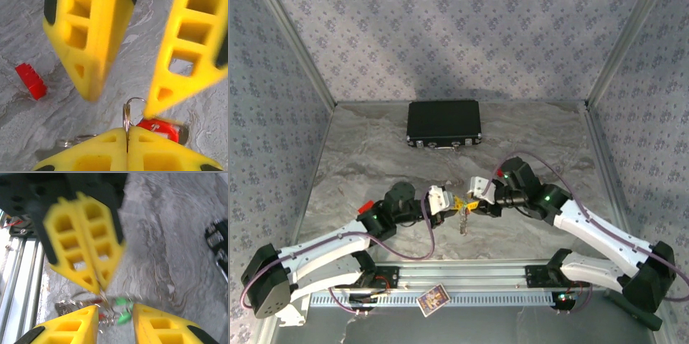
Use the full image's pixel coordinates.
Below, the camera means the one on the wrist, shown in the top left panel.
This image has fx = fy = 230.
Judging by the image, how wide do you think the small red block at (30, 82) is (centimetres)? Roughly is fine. I'd say 3 centimetres.
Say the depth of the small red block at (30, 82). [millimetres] Somewhere near 366 millimetres.
